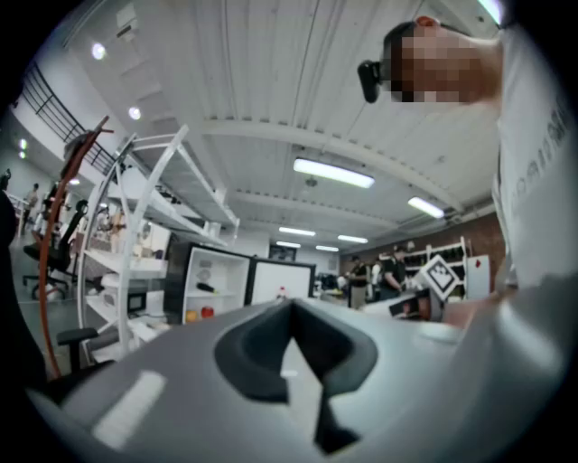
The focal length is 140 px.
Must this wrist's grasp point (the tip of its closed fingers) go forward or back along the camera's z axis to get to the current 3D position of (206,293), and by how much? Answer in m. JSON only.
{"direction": "forward", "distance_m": 0.534}

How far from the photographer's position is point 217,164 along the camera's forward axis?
212.9 centimetres

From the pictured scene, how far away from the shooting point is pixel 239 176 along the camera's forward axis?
2633 mm

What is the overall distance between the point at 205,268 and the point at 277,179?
228.3cm

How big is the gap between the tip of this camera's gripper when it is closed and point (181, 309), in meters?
0.687

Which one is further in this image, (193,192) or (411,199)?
(411,199)

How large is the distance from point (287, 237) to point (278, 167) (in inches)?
130.77

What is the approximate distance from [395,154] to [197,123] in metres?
2.785

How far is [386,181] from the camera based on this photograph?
2.177 m

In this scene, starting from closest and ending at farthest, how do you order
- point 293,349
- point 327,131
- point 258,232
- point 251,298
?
point 293,349 → point 251,298 → point 327,131 → point 258,232

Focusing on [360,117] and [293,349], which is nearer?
[293,349]

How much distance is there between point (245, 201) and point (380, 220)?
158.29 inches

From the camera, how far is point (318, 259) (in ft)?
17.706

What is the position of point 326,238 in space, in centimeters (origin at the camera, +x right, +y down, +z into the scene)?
(142.0, 26.1, 522.1)

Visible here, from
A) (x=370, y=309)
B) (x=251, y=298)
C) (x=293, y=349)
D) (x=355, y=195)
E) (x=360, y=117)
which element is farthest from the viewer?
(x=355, y=195)

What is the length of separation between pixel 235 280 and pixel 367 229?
4.773 m

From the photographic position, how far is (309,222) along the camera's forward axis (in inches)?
179.74

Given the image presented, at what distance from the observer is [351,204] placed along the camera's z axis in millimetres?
3222

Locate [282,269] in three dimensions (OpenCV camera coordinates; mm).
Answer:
(-50, 234, 832)

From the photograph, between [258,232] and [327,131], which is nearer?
[327,131]

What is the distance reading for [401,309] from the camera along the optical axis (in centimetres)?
16.0

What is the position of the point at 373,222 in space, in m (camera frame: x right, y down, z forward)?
(2.466, -0.259, 3.668)

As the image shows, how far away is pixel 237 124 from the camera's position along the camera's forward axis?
55.32 inches

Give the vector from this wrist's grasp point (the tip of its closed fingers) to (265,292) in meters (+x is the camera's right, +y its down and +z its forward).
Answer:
(-0.162, 0.321, 0.677)

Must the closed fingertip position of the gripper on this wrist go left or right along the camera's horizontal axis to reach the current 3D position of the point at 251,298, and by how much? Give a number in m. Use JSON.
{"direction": "left", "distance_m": 0.246}

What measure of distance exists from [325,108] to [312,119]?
21.3cm

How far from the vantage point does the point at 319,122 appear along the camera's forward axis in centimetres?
139.6
